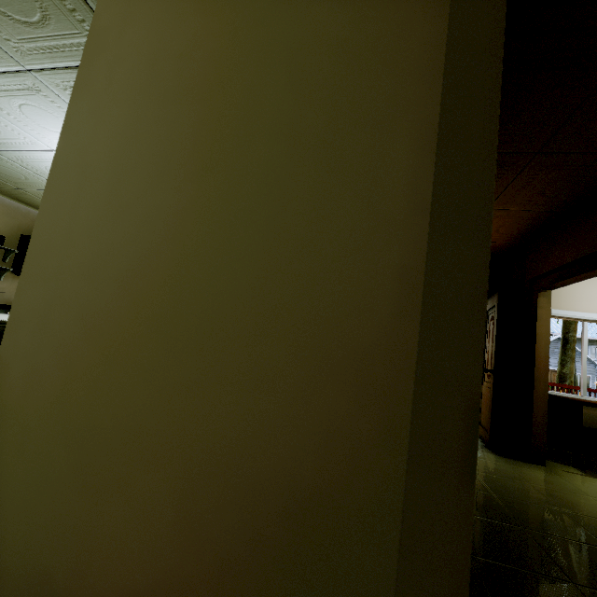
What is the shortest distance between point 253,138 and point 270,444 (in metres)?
0.61

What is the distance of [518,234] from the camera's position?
390 cm

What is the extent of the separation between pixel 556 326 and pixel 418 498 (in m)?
42.1

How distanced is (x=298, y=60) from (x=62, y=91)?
3.02 meters

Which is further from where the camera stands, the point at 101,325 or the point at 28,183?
the point at 28,183

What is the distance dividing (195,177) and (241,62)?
291 millimetres

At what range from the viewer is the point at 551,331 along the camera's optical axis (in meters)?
30.8

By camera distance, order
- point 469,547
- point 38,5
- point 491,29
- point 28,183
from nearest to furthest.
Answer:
point 469,547, point 491,29, point 38,5, point 28,183

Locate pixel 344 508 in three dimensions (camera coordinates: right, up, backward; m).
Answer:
(0.08, -0.34, -0.49)

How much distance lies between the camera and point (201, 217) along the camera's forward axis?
0.63 metres

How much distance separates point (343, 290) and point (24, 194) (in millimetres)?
6953

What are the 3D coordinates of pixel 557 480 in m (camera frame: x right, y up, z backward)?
(2.67, -1.88, -3.08)

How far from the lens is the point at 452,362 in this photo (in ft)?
1.60

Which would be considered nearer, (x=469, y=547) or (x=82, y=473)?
(x=469, y=547)

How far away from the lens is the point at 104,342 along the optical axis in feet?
2.07

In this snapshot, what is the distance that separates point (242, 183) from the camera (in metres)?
0.63

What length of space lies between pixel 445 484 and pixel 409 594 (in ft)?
0.55

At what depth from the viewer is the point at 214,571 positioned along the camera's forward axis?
0.51 m

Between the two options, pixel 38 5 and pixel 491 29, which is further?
pixel 38 5

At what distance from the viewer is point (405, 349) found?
51cm

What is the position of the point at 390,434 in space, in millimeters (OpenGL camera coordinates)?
(151, -223, -491)

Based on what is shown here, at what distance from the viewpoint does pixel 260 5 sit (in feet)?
2.28

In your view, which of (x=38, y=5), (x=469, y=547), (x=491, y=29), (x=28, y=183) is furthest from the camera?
(x=28, y=183)
